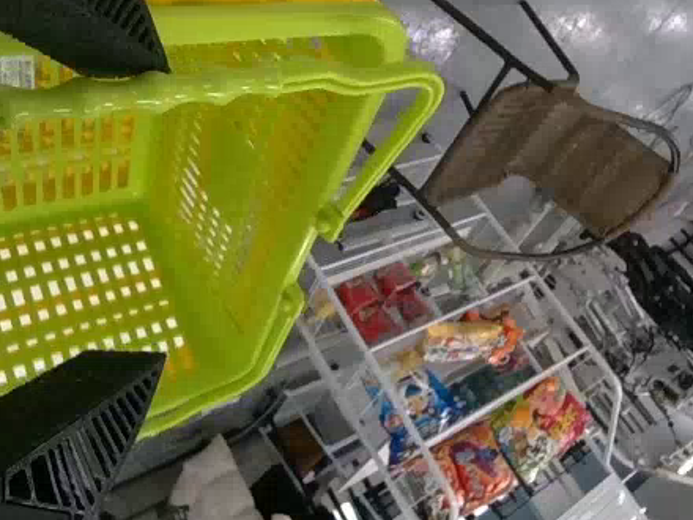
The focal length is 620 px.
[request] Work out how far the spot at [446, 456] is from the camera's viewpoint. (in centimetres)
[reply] 175 centimetres
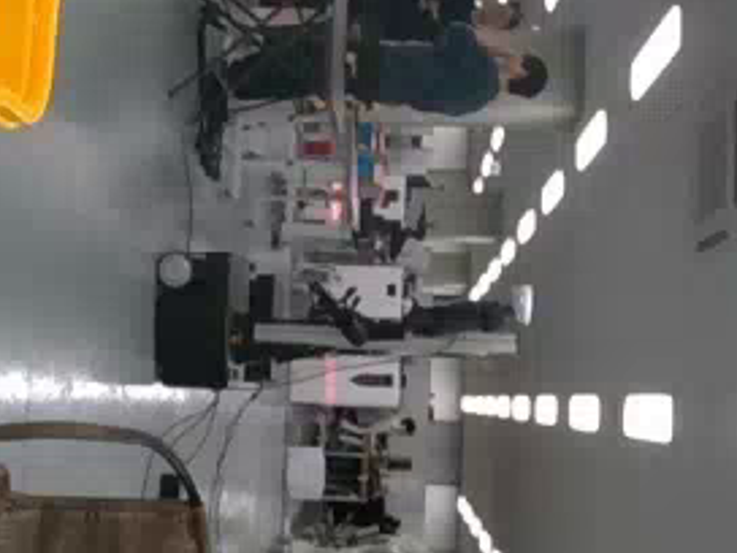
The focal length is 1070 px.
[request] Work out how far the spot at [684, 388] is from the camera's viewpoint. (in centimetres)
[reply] 619 centimetres
